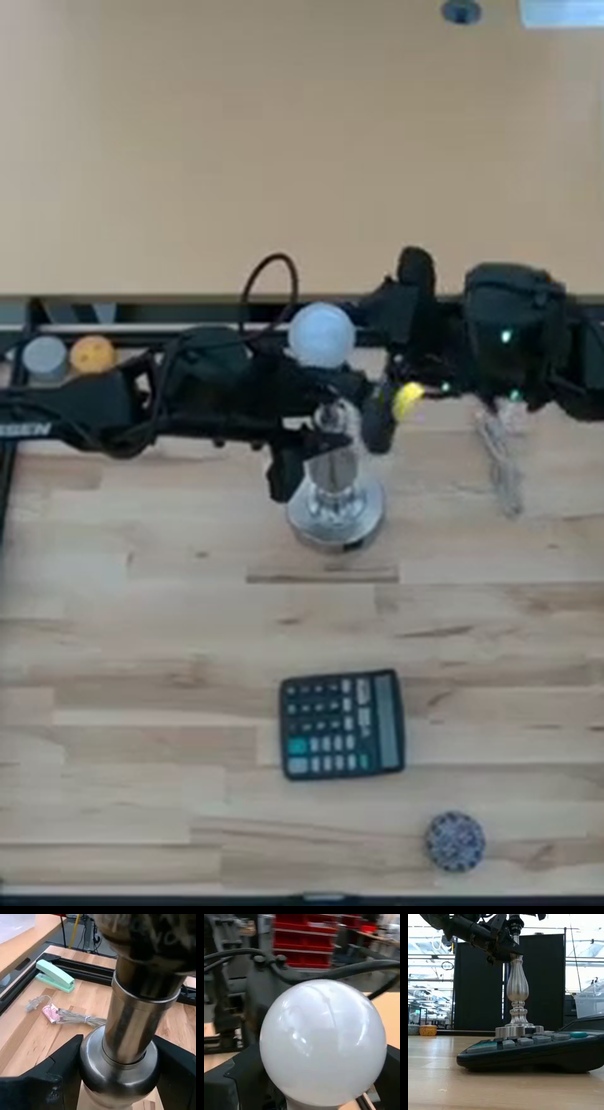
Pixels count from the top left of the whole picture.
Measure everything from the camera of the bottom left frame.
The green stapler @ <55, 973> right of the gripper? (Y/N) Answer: N
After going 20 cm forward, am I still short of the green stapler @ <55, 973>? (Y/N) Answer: Y
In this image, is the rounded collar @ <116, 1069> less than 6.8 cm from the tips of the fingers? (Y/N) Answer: Y
